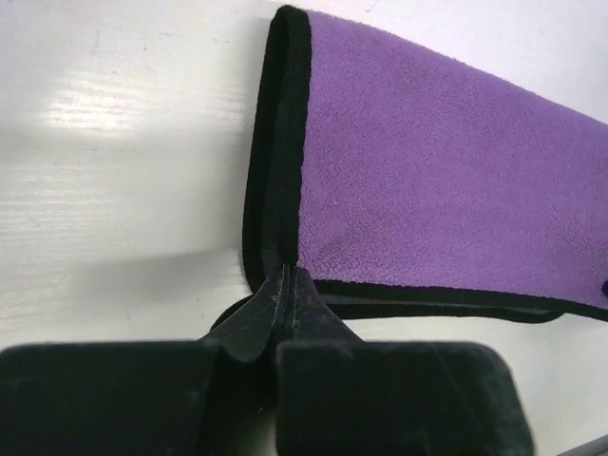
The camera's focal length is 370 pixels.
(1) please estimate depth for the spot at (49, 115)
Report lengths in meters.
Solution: 0.143
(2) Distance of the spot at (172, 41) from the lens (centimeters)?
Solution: 15.4
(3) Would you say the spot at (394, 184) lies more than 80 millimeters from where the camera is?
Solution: yep
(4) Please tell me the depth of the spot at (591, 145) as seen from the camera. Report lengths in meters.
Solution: 0.229
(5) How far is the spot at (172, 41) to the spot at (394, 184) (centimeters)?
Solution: 11.5
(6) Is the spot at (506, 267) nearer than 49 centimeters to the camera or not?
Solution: yep
